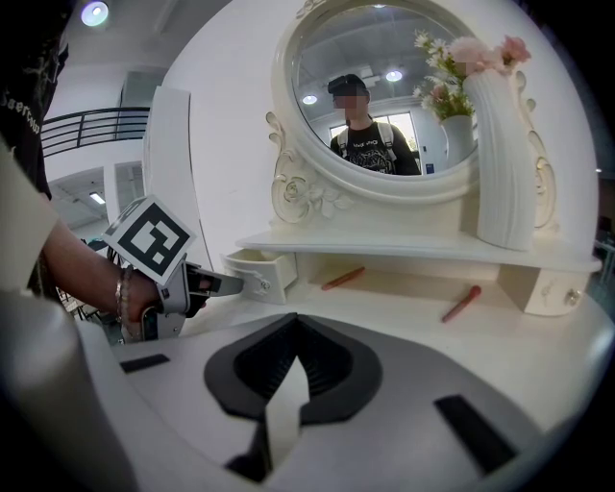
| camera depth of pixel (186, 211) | 723 millimeters. |
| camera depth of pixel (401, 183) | 206 millimeters. |
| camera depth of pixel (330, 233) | 310 millimeters. |
